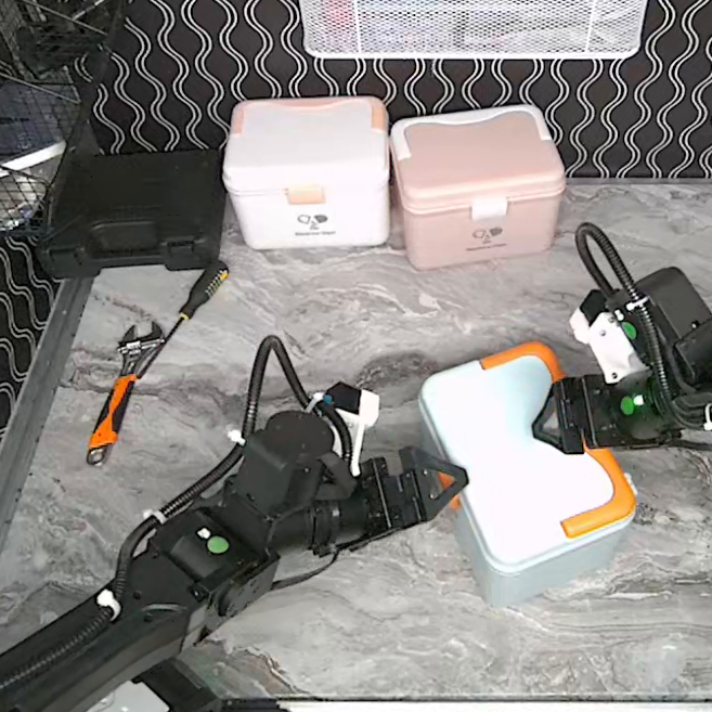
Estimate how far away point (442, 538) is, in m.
0.891
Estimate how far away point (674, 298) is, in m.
0.624
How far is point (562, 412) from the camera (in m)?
0.710
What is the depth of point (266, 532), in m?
0.625
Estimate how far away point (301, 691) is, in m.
0.798
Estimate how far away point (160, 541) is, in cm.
59.6
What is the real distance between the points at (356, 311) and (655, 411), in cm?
51.0
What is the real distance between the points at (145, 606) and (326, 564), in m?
0.185
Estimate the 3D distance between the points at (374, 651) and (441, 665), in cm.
6.9
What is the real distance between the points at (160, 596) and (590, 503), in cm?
39.3
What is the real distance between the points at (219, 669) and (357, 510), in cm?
26.2
